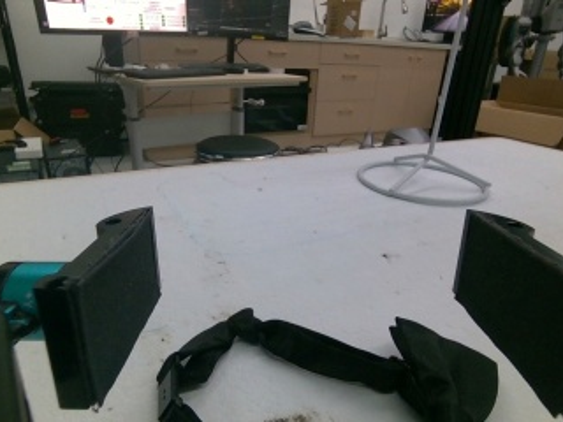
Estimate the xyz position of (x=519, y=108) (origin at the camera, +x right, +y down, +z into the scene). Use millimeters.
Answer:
(1260, -545, 2050)

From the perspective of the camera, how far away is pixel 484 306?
0.311 ft

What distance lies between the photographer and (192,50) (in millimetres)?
2454

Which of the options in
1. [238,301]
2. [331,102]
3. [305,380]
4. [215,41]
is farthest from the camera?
[331,102]

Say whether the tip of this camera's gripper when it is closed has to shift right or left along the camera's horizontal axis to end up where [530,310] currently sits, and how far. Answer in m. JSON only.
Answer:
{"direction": "right", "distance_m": 0.045}

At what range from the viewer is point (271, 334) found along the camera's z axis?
17.9 cm

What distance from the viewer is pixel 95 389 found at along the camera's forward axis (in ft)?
0.223

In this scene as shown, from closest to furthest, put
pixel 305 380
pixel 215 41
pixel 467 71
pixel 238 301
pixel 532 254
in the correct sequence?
1. pixel 532 254
2. pixel 305 380
3. pixel 238 301
4. pixel 467 71
5. pixel 215 41

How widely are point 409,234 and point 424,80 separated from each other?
11.800 feet

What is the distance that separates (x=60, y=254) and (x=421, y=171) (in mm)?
395

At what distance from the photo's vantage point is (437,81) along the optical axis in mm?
3560

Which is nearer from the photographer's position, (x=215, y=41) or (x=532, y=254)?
(x=532, y=254)

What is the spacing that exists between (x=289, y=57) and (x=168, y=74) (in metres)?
1.547

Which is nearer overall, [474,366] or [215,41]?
[474,366]

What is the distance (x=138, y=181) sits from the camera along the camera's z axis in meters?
0.385

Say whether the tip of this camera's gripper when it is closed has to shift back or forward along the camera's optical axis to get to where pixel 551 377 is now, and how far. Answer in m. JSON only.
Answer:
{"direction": "back", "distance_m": 0.040}

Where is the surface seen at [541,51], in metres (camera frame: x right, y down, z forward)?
(2.172, -1.335, 3.248)

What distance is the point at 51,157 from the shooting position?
142.0 centimetres

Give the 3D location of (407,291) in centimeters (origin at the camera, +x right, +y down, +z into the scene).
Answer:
(7.7, 4.9, 23.7)

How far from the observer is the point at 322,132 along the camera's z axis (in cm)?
315.5

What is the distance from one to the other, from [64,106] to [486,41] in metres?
2.338

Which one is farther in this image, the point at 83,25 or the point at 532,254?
the point at 83,25

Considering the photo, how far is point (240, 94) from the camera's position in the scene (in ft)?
6.812

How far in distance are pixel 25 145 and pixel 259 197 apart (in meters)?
1.438

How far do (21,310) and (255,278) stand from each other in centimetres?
17.3

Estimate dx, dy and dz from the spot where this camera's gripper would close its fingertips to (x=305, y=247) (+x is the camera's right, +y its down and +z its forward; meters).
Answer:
(0.011, 0.019, 0.167)

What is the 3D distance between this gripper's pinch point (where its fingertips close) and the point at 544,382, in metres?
0.065
